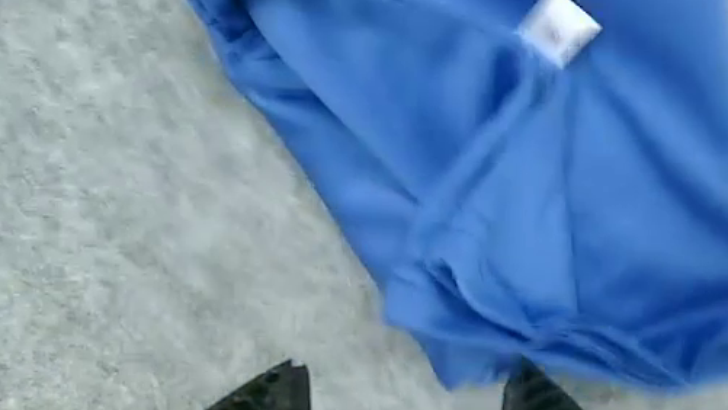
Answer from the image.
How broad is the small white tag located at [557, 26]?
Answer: ~1.9 cm
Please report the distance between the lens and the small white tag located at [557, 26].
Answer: ~19.5 cm
